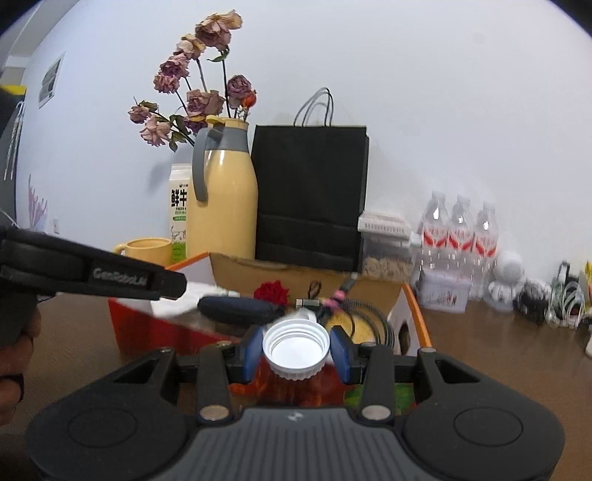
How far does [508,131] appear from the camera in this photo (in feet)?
1.479

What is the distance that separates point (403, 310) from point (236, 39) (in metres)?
0.834

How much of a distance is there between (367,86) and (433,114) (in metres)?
0.168

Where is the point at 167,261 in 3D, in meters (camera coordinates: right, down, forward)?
(-0.241, -0.010, 0.476)

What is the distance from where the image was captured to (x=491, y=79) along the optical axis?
424 millimetres

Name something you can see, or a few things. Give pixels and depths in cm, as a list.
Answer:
- dark blue zipped pouch (236, 309): 27.2 cm
- white ribbed plastic bottle cap (296, 346): 14.2 cm

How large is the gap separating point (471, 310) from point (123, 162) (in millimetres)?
1182

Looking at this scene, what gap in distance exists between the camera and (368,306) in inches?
11.75

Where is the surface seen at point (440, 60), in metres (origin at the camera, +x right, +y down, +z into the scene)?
(0.351, -0.500, 0.458)

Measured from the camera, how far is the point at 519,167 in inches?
18.27

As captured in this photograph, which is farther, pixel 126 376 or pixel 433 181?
pixel 433 181

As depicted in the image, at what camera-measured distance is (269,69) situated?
0.597 metres

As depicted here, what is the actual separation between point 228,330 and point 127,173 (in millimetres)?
888

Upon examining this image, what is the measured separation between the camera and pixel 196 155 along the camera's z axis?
15.61 inches

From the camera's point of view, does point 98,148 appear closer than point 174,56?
No

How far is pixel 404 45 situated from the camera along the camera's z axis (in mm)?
474

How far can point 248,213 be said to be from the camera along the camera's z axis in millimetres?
488

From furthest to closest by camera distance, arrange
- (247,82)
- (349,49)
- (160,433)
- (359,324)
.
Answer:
1. (349,49)
2. (247,82)
3. (359,324)
4. (160,433)
